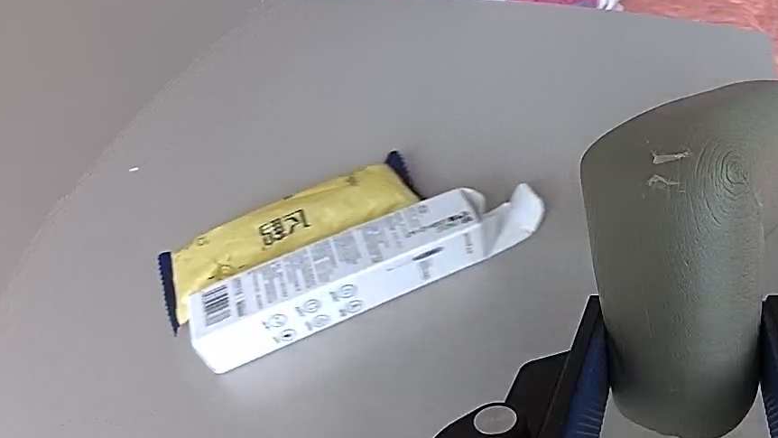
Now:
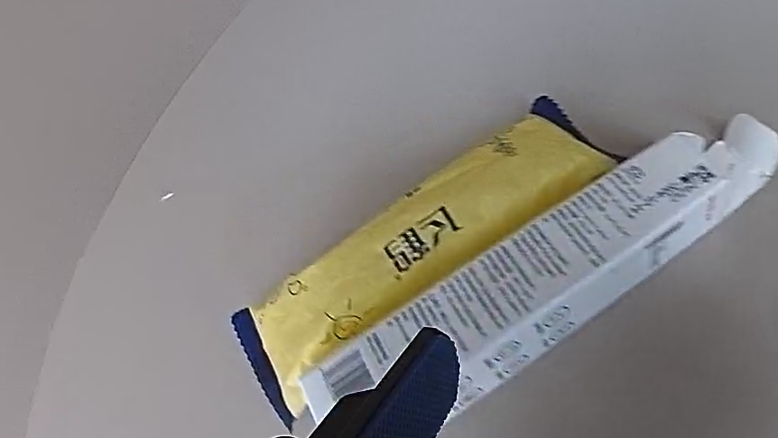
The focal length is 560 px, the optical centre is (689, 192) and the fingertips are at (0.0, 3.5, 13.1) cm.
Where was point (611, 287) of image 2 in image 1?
[390, 281]
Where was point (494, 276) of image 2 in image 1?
[315, 257]
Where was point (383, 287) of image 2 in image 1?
[252, 252]
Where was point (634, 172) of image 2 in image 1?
[422, 209]
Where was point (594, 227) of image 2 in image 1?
[383, 238]
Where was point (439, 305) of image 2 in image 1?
[279, 268]
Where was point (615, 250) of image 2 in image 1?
[390, 255]
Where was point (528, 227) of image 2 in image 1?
[346, 231]
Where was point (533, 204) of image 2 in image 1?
[358, 219]
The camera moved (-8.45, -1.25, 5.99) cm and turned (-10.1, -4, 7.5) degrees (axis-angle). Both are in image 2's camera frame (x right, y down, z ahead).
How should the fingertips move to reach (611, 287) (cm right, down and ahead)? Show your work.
Same point in image 1: (390, 281)
Lens distortion: too large to triangulate
Depth by eye ≈ 16.2 cm
Right of the camera = (x - centre x) × depth / focal length = (611 - 689) × 16.2 / 560 = -2.3 cm
Down from the camera = (y - centre y) × depth / focal length = (287 - 192) × 16.2 / 560 = 2.7 cm
Offset = (right, down, depth) - fingertips = (-2.3, 2.7, 16.2) - (0.0, 3.5, 13.1) = (-2.3, -0.8, 3.1) cm
Between the fingers? no
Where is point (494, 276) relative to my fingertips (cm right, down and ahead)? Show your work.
Same point in image 1: (315, 257)
Lens distortion: too large to triangulate
Depth by eye ≈ 14.7 cm
Right of the camera ≈ -5.4 cm
Down from the camera ≈ 2.3 cm
Offset = (right, down, depth) - fingertips = (-5.4, 2.3, 14.7) - (0.0, 3.5, 13.1) = (-5.4, -1.2, 1.6) cm
Between the fingers? no
